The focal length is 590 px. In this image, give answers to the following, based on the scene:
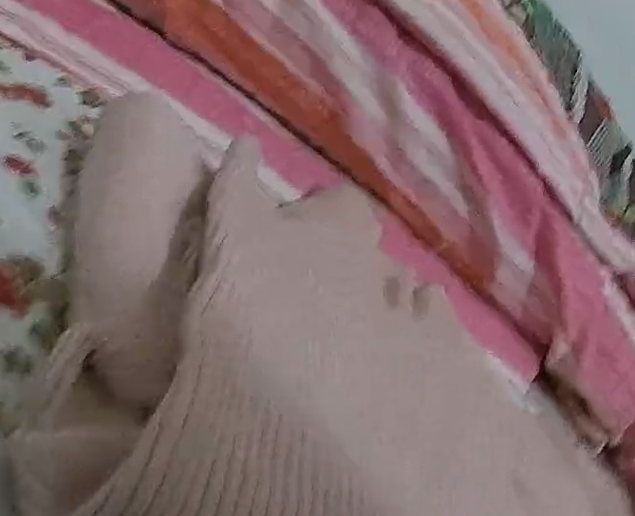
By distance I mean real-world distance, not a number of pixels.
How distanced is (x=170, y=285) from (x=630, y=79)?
2.265ft

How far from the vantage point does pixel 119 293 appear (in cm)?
15.3

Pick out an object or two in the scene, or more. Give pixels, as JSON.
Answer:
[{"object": "pale pink ribbed sweater", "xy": [312, 430]}]

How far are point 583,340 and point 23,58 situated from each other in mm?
496

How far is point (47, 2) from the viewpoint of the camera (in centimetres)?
30.4

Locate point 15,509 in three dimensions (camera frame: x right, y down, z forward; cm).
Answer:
(-6.1, 4.8, 9.8)

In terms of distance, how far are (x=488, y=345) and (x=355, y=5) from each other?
0.929 ft

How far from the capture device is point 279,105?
40.2cm

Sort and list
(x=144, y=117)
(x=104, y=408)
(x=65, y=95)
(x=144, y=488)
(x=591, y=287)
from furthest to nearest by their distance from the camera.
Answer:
1. (x=591, y=287)
2. (x=65, y=95)
3. (x=144, y=117)
4. (x=104, y=408)
5. (x=144, y=488)

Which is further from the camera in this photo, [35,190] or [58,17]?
[58,17]

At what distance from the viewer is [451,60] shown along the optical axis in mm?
395

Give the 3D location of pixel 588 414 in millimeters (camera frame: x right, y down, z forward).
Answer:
(305, 159, 585)

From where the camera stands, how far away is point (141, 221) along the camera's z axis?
0.177 meters

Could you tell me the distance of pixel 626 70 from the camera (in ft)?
2.084

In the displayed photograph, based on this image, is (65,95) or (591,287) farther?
(591,287)

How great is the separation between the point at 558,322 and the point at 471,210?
14.1cm

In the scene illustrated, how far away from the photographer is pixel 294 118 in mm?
408

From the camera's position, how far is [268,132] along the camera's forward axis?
1.283ft
